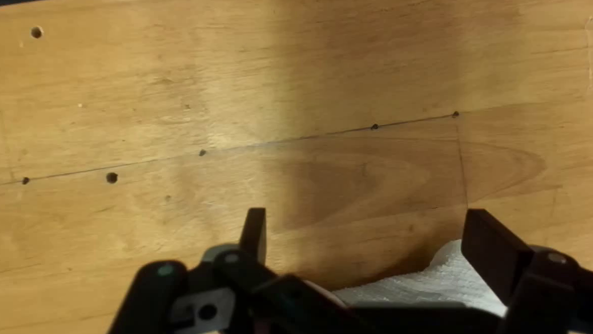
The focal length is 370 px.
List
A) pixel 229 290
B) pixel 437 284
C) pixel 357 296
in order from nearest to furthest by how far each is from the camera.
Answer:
pixel 229 290 → pixel 437 284 → pixel 357 296

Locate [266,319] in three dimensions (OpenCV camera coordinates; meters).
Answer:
(-0.007, 0.038, 0.092)

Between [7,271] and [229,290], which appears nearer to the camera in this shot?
[229,290]

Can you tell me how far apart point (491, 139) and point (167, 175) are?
27.0 cm

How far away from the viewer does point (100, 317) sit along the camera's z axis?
1.013ft

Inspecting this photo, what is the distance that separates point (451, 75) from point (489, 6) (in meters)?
0.063

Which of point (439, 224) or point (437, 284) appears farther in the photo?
point (439, 224)

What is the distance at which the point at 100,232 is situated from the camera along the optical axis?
0.306 metres

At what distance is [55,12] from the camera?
299 mm

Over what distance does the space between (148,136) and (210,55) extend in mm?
83

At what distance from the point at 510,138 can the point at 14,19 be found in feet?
1.365

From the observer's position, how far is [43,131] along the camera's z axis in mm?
302

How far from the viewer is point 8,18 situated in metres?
0.299

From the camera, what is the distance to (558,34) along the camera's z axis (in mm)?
305

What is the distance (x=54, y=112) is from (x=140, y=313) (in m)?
0.277

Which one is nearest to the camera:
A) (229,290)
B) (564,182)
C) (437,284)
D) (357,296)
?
(229,290)

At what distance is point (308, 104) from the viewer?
0.998 feet

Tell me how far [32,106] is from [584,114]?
1.489 feet

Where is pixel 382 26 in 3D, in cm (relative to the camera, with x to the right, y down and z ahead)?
(7.0, -11.5, 30.2)

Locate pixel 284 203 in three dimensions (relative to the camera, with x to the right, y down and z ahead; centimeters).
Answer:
(-1.0, 3.0, 30.7)

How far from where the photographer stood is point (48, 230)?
305mm

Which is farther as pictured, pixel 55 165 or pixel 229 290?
pixel 55 165

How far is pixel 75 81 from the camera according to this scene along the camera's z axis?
0.301 m
